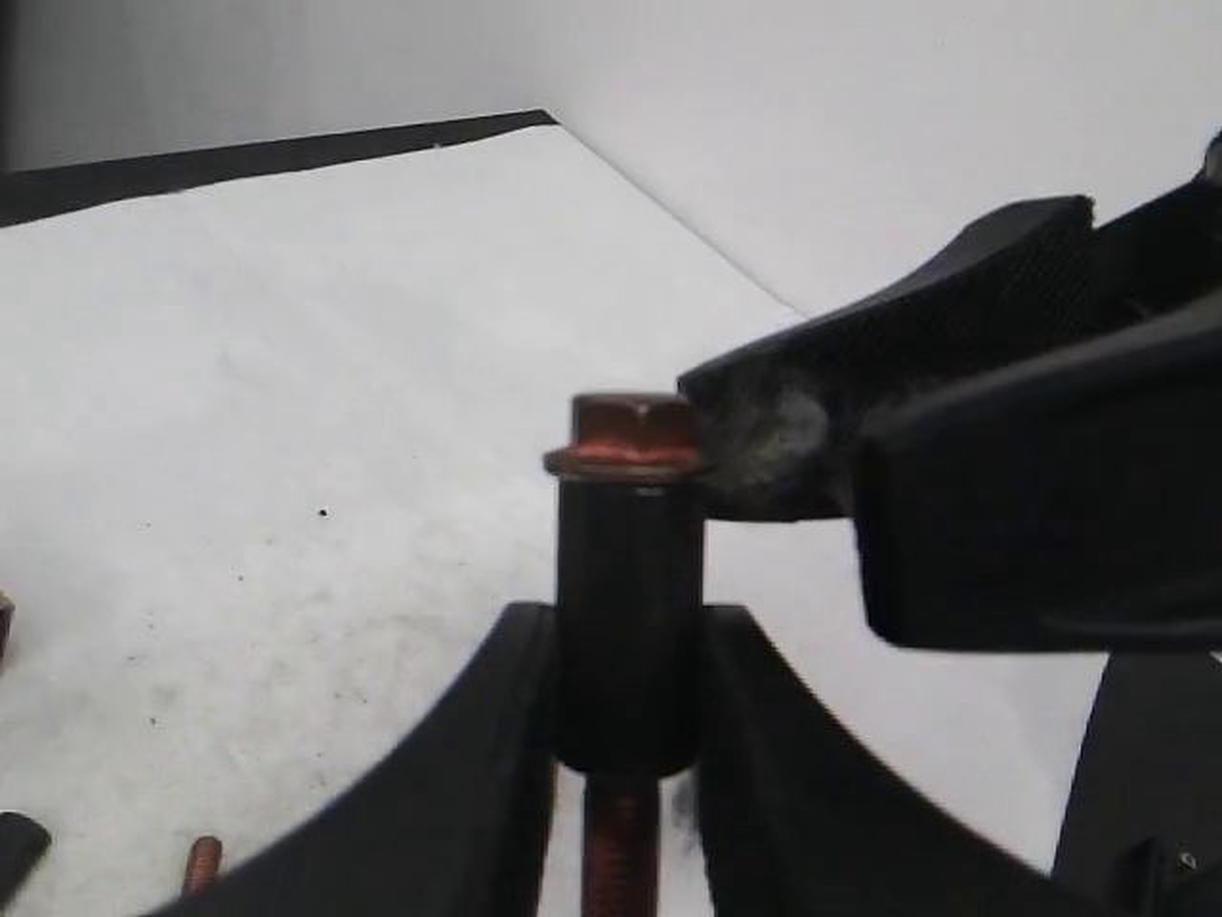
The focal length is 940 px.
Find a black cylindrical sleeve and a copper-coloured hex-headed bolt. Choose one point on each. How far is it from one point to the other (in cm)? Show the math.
Black cylindrical sleeve: at (629, 575), depth ≈ 10.4 cm
Copper-coloured hex-headed bolt: at (631, 436), depth ≈ 10.9 cm
Difference in the image plane ≈ 1.5 cm
Depth difference = 10.9 − 10.4 = 0.5 cm
Straight-line distance = √(difference in the image plane² + depth difference²) = √(1.5² + 0.5²) = 1.6 cm
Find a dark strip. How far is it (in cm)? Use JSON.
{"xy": [270, 161], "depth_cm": 60.6}
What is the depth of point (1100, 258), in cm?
16.1
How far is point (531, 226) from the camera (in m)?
0.694
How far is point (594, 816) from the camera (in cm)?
11.4
